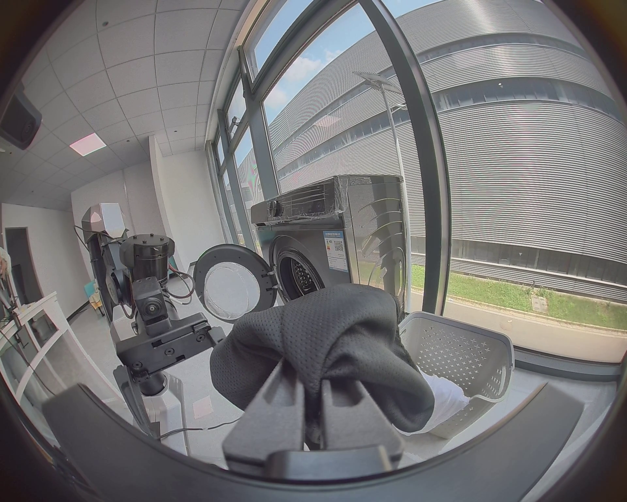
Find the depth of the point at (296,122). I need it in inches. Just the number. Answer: 48.1
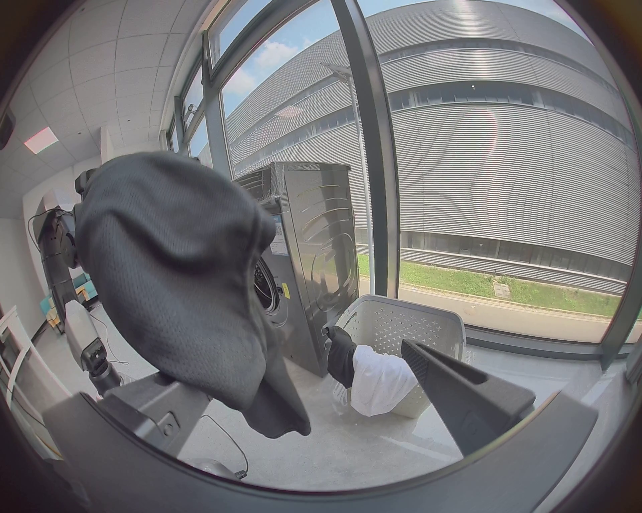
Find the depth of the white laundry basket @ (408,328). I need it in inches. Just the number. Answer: 23.7
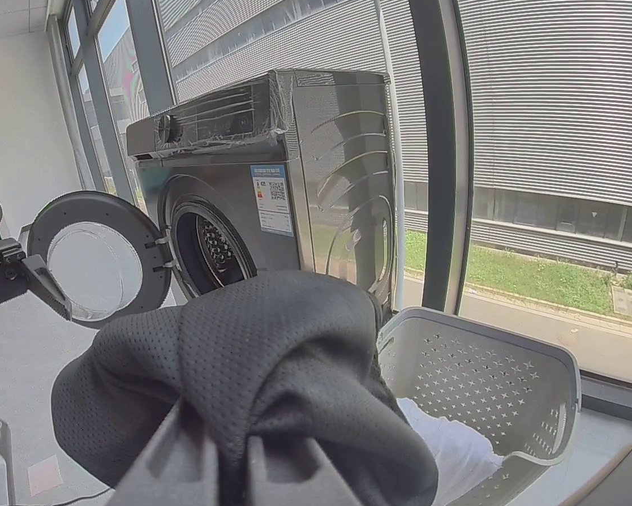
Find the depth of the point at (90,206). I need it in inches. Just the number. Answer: 25.4
